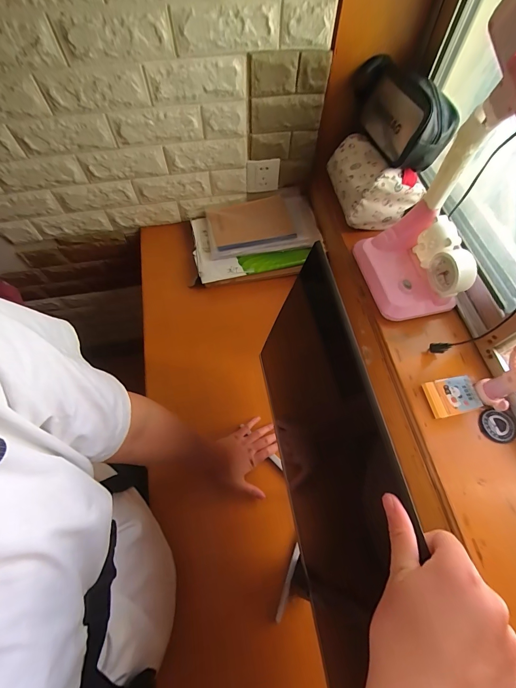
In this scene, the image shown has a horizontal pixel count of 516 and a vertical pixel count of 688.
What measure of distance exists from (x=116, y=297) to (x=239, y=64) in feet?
2.664

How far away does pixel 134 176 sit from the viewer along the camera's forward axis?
776 mm

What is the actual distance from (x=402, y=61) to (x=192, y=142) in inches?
18.22

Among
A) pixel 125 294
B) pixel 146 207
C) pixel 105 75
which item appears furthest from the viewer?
pixel 125 294

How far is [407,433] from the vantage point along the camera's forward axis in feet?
1.868

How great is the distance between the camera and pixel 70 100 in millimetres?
618

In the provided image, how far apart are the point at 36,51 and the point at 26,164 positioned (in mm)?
238

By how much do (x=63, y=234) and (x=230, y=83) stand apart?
59.8 centimetres

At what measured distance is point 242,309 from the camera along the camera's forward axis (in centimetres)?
77.9

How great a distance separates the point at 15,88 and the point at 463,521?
1.086 metres

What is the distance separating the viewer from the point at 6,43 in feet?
1.749

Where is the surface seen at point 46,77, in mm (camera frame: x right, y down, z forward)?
(-389, -489, 579)

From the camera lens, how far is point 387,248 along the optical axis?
2.221 ft

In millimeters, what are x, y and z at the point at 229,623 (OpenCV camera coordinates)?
(-49, 481, 542)

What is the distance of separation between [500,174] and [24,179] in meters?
1.105

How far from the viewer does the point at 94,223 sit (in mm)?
880

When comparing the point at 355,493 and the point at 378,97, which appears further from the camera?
the point at 378,97

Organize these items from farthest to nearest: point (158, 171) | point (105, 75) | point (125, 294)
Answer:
point (125, 294), point (158, 171), point (105, 75)

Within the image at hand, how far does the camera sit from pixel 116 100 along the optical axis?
0.626 metres

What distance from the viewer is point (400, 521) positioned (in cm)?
23.7

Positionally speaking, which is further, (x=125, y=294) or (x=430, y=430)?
(x=125, y=294)

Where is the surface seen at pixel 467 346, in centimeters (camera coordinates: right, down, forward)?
(41.5, 0.6, 62.5)

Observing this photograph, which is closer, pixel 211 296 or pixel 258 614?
pixel 258 614
